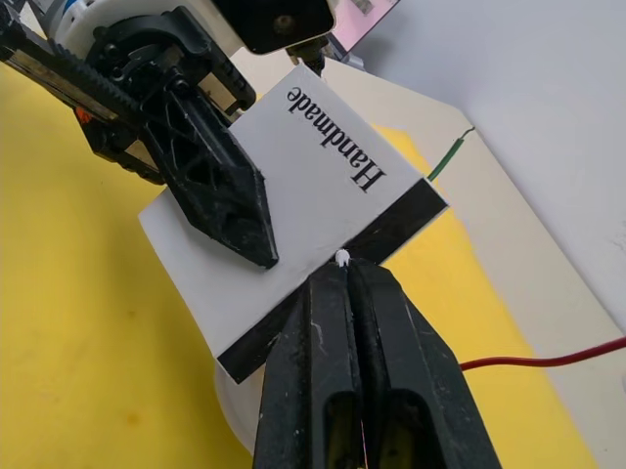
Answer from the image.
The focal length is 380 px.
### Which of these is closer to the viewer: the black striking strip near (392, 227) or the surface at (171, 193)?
The black striking strip near (392, 227).

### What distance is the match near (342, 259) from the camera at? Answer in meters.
Approx. 0.105 meters.

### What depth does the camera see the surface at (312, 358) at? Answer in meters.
Approx. 0.063 meters.

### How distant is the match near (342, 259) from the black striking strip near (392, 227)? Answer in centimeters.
Approx. 2.2 centimeters.

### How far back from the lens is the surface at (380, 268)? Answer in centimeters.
Approx. 9.1 centimeters.

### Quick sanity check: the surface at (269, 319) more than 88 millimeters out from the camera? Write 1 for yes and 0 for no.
1

